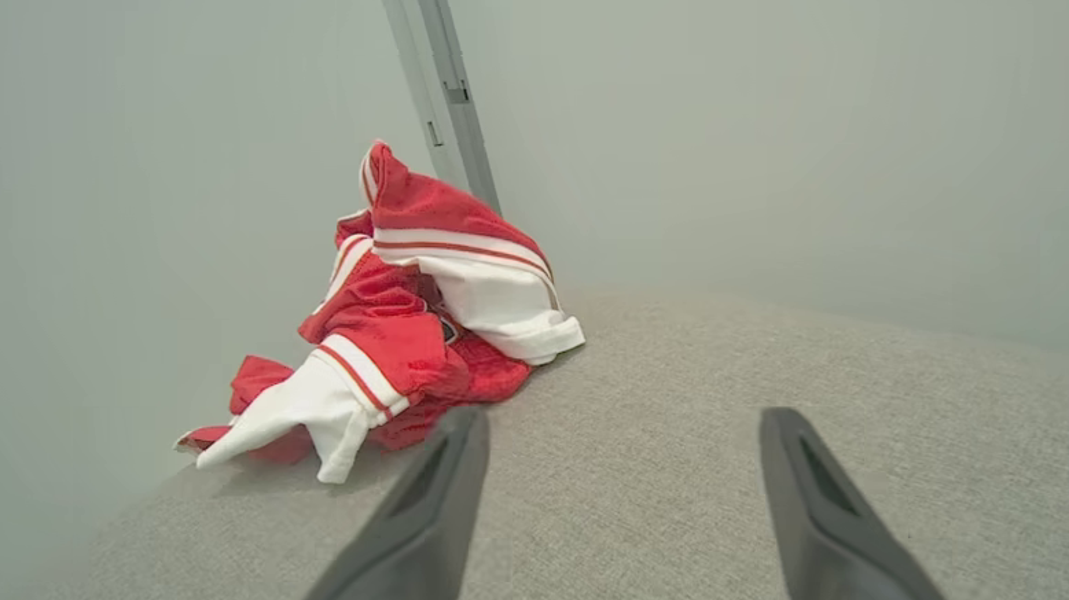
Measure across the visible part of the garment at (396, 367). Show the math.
Physical size: about 19.2 cm
Edges: (323, 482), (496, 215)
Apparent size = sqrt((496 - 323)^2 + (482 - 215)^2) = 318 px
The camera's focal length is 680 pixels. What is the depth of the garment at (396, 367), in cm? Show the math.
Depth = focal length * physical size / apparent size = 680 * 19.2 / 318 = 41.1 cm
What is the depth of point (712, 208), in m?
0.83
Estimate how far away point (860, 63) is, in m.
0.63
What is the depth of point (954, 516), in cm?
26.6
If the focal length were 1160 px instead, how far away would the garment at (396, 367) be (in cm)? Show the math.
Depth = focal length * physical size / apparent size = 1160 * 19.2 / 318 = 70.0 cm
